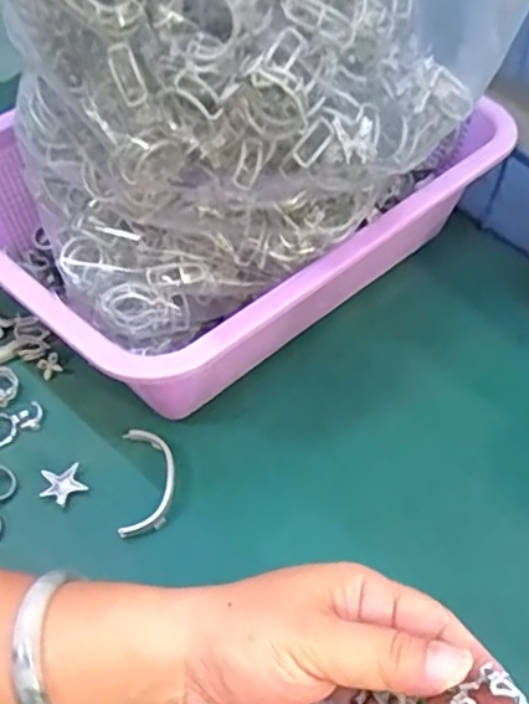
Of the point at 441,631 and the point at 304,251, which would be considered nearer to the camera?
the point at 441,631

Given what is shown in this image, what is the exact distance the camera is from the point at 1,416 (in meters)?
0.395

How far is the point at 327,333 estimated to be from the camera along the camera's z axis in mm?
444

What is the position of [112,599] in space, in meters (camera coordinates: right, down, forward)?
(-0.058, 0.094, 0.253)

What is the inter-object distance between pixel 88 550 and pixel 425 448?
0.193 m

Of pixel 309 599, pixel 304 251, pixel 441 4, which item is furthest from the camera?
pixel 441 4

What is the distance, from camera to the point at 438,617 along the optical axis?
0.784 ft

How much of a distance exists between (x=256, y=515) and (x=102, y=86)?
0.676ft

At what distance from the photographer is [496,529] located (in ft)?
1.164

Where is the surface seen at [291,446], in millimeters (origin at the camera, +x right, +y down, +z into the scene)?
(15, 55, 390)

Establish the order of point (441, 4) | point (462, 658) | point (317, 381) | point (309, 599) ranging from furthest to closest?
point (441, 4) > point (317, 381) > point (309, 599) > point (462, 658)

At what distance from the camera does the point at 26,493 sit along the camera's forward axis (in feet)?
1.190

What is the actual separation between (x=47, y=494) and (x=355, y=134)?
8.98 inches

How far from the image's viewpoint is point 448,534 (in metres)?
0.355

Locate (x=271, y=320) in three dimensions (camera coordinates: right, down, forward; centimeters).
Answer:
(0.4, -1.2, 34.4)

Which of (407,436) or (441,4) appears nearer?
(407,436)

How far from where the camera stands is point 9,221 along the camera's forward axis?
448mm

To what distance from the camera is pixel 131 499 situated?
360 mm

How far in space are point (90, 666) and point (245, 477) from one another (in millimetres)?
155

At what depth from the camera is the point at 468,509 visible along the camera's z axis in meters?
0.364

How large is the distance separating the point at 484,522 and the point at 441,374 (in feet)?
0.334

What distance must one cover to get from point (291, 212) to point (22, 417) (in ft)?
0.617
